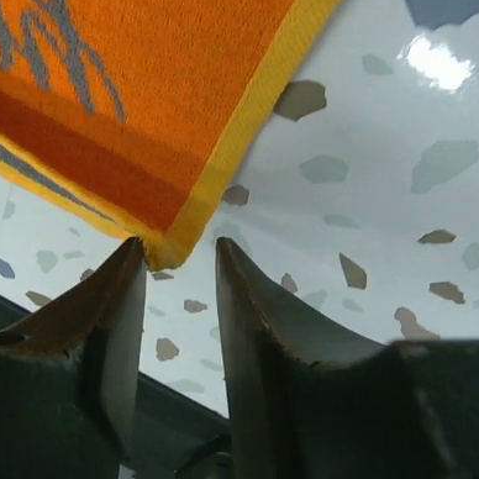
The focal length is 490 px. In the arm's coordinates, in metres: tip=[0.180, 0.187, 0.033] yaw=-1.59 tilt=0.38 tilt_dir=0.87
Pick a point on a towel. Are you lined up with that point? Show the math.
Towel: pixel (98, 41)
Where the gripper would land: (197, 208)
Error right in the picture ≈ -0.029 m
Error up in the picture ≈ 0.055 m
Picture right, in the arm's axes = (cos(yaw), sin(yaw)) = (cos(-1.59), sin(-1.59)) = (-0.019, -1.000)
Picture up, in the arm's axes = (-sin(yaw), cos(yaw)) = (1.000, -0.019)
Move = error right × picture right + error up × picture up = -0.029 × (-0.019, -1.000) + 0.055 × (1.000, -0.019) = (0.056, 0.028) m
New position = tip + move = (0.180, 0.187) + (0.056, 0.028) = (0.236, 0.215) m
Distance to move = √(0.056² + 0.028²) = 0.063 m
Lined up (within 0.02 m)? 0.063 ≥ 0.02, so no
